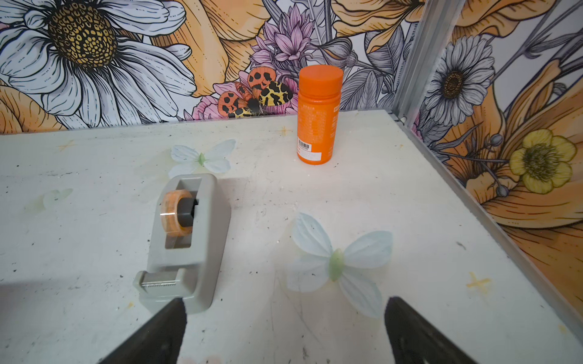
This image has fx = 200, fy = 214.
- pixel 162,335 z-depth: 75 mm
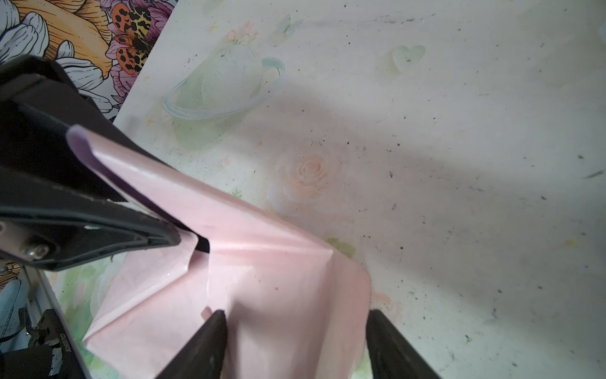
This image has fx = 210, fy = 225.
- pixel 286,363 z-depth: 78 mm
